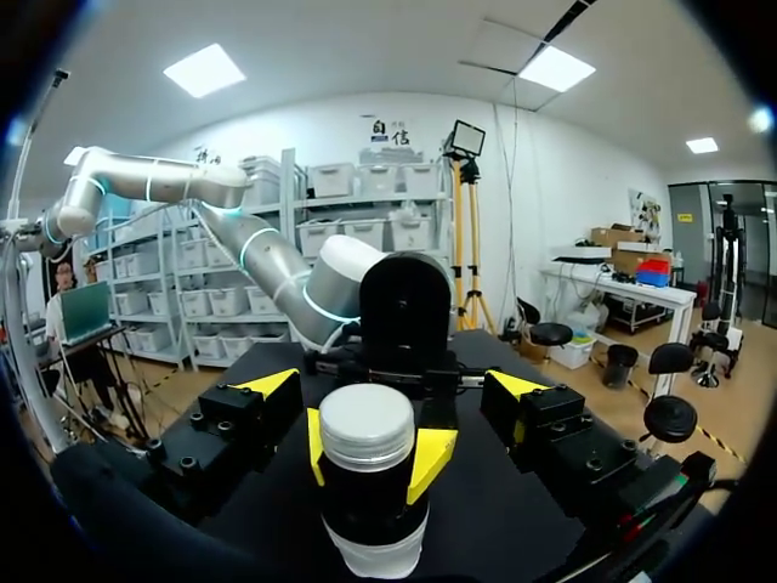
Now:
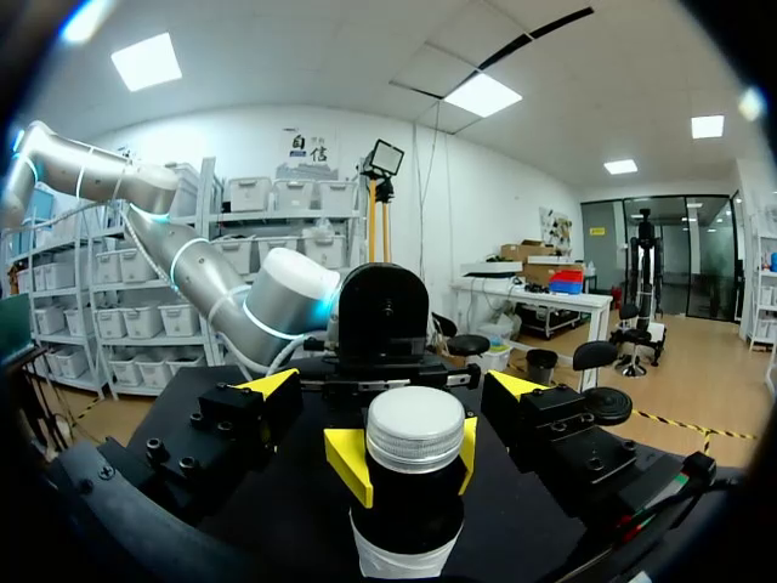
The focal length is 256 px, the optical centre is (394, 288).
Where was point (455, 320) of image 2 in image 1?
[542, 306]
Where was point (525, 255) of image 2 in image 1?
[614, 240]
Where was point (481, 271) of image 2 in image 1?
[570, 256]
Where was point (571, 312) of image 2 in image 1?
[656, 307]
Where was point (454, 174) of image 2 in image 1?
[540, 153]
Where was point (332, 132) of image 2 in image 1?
[411, 116]
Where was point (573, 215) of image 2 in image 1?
[661, 198]
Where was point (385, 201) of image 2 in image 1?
[471, 182]
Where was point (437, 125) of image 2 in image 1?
[517, 103]
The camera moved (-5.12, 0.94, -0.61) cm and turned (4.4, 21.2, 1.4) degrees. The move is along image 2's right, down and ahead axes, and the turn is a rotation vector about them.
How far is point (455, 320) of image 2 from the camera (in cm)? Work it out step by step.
Match in image 1: (542, 306)
Lens distortion: too large to triangulate
Estimated depth ~ 273.2 cm
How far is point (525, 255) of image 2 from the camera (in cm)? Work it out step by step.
Match in image 1: (614, 240)
Lens distortion: too large to triangulate
Estimated depth ~ 277.3 cm
